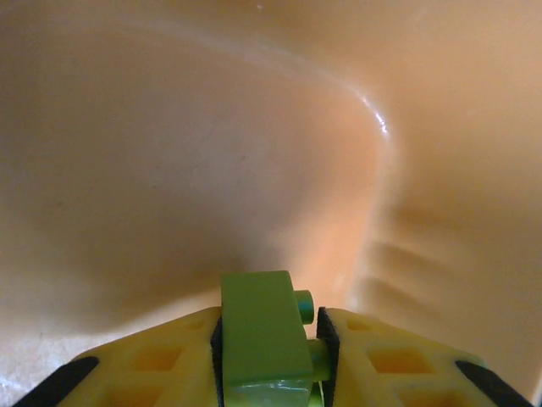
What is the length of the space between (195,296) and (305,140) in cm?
6.2

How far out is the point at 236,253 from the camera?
0.353 ft

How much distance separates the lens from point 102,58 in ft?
0.250

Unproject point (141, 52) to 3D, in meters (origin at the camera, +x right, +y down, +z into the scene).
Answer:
(-0.031, -0.037, 0.080)

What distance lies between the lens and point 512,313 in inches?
3.83

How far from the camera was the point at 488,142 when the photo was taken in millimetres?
98

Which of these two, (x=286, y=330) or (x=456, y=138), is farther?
(x=456, y=138)

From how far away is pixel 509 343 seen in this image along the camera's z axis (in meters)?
0.097

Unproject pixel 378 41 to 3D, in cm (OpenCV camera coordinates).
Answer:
(2.8, -4.2, 8.5)

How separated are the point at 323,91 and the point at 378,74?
0.018m

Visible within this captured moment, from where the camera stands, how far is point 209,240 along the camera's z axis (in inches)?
4.01

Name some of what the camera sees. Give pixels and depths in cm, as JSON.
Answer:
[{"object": "green brick", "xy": [258, 322], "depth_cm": 8.0}]

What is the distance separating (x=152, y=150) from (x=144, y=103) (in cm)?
1.2

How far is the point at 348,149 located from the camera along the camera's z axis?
119 millimetres

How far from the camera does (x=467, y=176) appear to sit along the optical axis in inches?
4.23

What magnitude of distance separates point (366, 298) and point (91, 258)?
10.2cm

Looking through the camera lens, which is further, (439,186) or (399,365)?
(439,186)

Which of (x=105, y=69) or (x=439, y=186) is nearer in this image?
(x=105, y=69)
